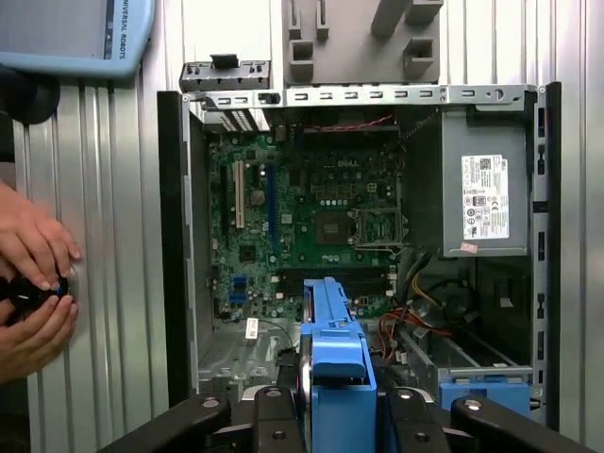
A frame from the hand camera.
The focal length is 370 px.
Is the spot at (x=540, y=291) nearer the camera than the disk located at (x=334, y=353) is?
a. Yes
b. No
b.
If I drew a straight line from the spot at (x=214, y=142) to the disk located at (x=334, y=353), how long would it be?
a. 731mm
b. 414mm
b.
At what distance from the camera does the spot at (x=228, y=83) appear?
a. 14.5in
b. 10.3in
a.
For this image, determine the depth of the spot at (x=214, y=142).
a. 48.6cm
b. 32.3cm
a.
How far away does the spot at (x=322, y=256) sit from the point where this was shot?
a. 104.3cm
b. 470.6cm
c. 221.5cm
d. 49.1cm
d.
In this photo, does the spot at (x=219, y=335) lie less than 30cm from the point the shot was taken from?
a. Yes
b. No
b.
